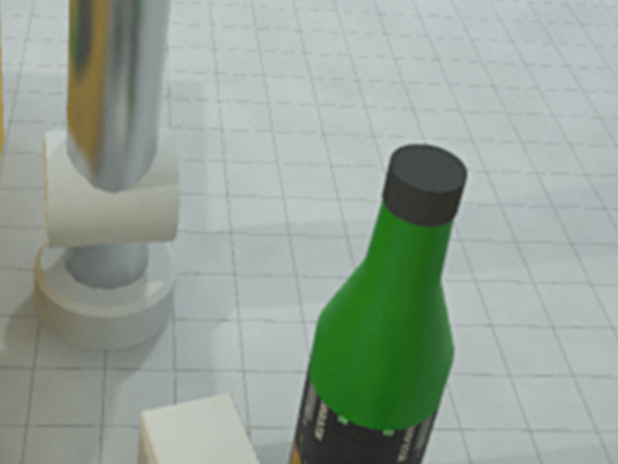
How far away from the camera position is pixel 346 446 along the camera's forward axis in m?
0.46

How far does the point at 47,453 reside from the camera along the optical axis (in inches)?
21.76

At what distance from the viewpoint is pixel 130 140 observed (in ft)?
1.73

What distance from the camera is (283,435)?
0.59 meters

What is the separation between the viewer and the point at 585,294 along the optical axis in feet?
2.33
